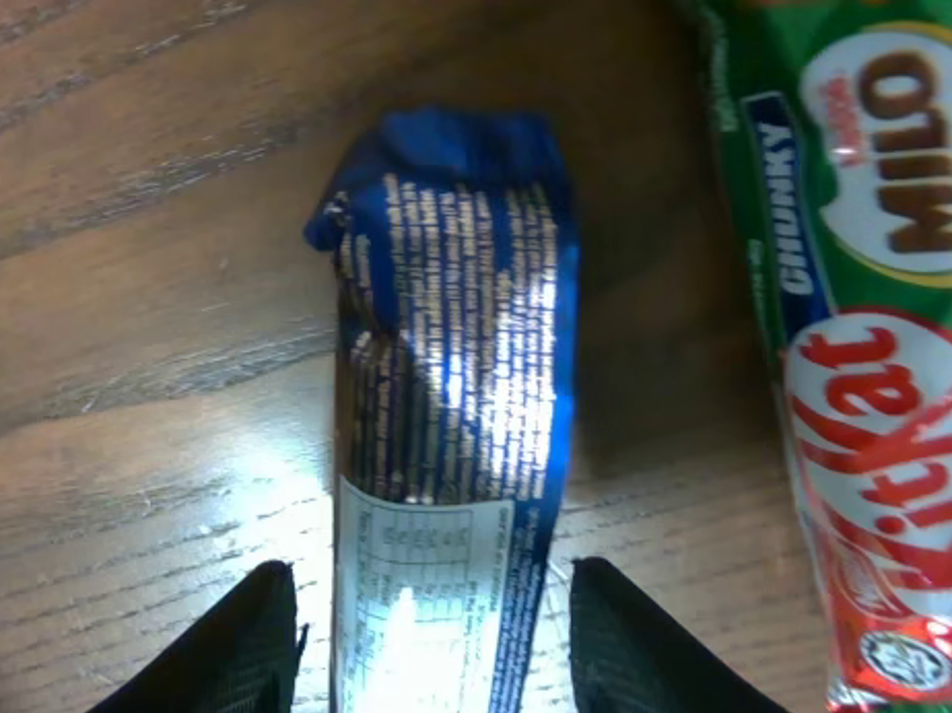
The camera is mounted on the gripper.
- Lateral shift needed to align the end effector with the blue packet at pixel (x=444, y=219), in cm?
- 0.2 centimeters to the right
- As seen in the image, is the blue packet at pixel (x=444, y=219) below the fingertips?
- no
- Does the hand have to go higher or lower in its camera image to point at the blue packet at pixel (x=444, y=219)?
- up
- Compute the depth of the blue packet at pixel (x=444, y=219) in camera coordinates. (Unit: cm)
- about 7.1 centimeters
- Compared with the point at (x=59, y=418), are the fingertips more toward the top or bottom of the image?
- bottom
